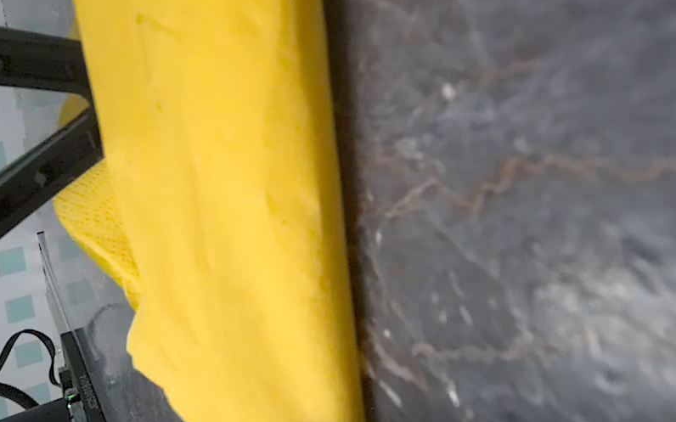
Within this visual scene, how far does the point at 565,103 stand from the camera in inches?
1.90

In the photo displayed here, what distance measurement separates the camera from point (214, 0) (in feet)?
0.25

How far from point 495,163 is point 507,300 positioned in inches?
0.52

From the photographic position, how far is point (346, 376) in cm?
8.4

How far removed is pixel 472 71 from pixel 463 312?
25mm

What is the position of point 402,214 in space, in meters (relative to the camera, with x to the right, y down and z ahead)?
(0.008, 0.000, 0.070)

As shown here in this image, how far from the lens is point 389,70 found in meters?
0.07

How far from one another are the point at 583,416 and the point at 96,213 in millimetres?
148

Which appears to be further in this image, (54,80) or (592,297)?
(54,80)

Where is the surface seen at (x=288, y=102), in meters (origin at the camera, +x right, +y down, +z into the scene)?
(-0.007, -0.013, 0.073)

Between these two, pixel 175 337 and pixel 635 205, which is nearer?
pixel 635 205

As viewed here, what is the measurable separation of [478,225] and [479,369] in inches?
0.62

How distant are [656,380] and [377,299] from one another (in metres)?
0.04

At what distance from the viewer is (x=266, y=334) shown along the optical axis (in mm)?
96

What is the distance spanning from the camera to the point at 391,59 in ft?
0.21

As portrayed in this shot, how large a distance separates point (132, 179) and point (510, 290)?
0.307 feet

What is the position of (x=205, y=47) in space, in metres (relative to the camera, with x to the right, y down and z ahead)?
(-0.019, -0.022, 0.081)

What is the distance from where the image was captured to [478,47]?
0.179 feet

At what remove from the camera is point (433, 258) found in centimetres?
6.7

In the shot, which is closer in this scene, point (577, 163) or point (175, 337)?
point (577, 163)

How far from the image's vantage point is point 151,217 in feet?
0.40
